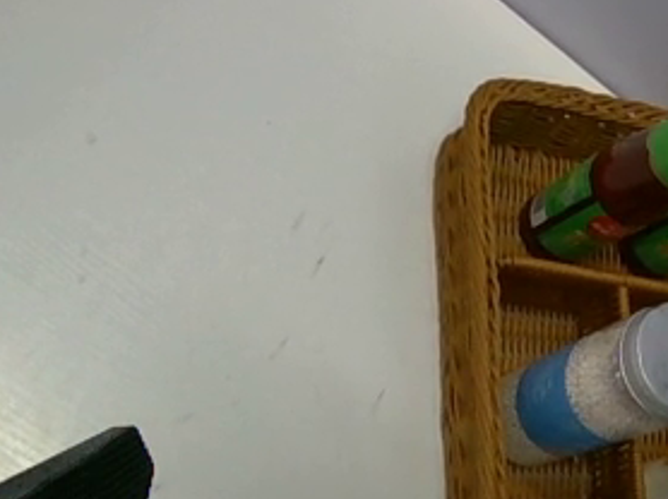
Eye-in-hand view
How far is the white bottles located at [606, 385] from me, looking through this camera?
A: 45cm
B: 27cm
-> A
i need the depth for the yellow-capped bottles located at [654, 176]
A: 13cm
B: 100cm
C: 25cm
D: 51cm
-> D
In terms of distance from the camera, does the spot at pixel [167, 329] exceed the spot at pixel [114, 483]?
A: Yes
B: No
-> A
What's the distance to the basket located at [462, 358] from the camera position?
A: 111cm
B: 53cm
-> B
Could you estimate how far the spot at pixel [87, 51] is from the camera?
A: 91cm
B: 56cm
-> B
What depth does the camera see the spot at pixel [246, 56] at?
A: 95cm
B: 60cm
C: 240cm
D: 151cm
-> B
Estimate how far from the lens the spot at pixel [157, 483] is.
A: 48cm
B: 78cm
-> A
